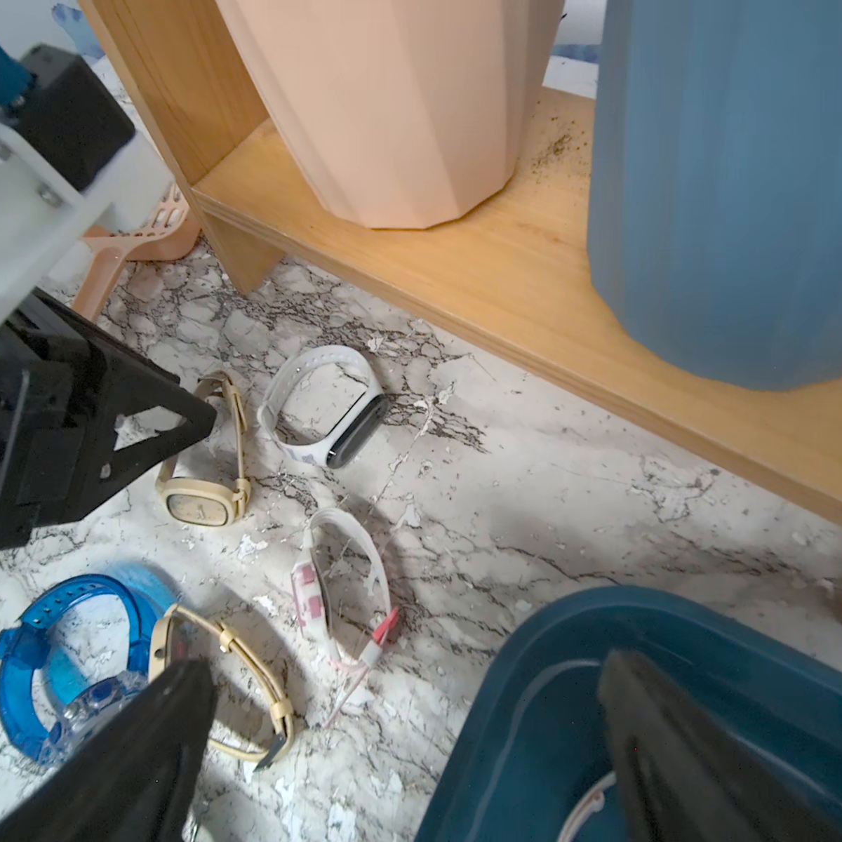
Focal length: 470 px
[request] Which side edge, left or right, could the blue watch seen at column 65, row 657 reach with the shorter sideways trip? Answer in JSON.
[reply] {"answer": "left"}
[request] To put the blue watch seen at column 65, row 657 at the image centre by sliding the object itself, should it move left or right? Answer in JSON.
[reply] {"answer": "right"}
